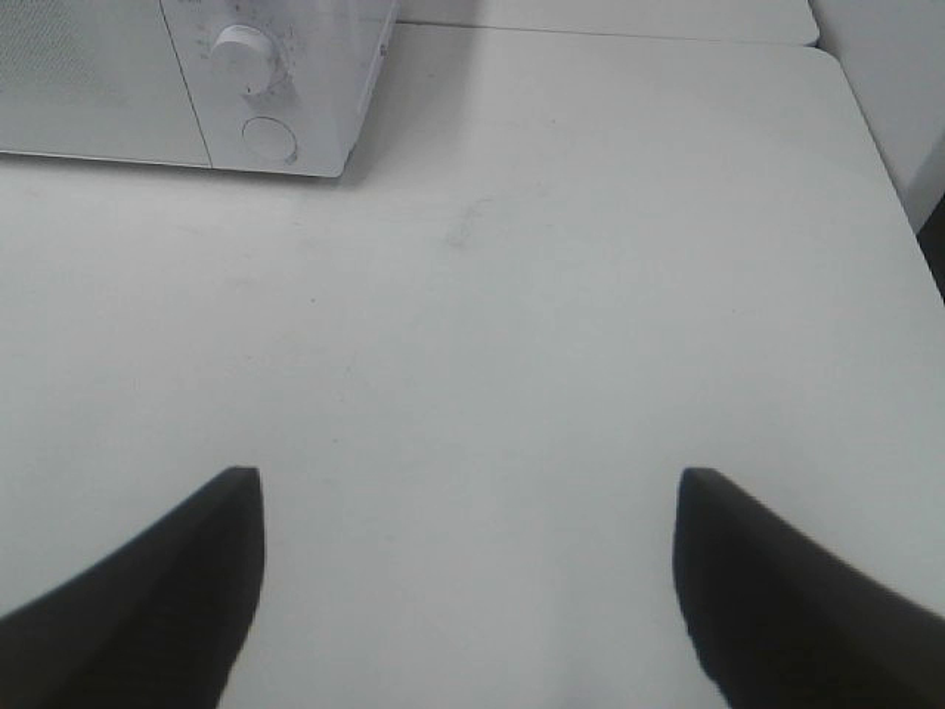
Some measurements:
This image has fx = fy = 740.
Query: A person stands in front of the camera, facing it. Which of their hands, left or right, is farther from the round knob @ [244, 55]?
Result: left
Query: If you kept only the pixel columns with index above width / 2, would the round button @ [267, 136] still be visible?
Result: no
